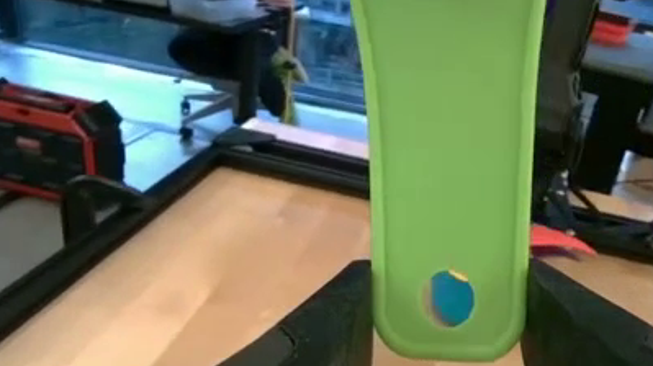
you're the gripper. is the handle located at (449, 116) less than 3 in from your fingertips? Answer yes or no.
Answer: yes
